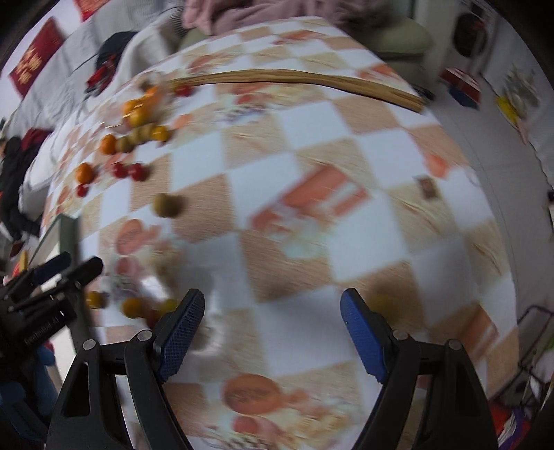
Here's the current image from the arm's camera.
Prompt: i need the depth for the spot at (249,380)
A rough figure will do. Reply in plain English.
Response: Looks like 14 centimetres.

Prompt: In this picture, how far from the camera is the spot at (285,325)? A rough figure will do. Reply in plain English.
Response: Around 15 centimetres.

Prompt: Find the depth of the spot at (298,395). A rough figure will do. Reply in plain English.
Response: It's roughly 13 centimetres from the lens.

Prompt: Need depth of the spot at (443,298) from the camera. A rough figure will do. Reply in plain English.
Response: Looks like 13 centimetres.

